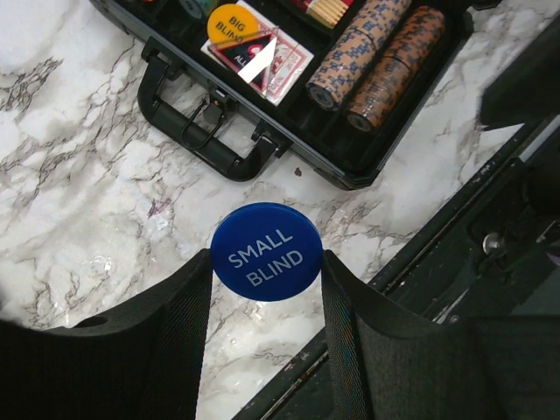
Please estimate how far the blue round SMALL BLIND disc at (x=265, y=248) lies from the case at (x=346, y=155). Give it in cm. The distance is about 23.5 cm.
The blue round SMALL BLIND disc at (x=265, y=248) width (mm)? Approximately 47 mm.
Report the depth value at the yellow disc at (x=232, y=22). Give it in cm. I'd say 32.4 cm.
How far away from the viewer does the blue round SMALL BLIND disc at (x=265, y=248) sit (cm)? I'd say 14.4 cm.
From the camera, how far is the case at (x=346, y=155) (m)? The camera is 0.355 m from the case at (x=346, y=155).
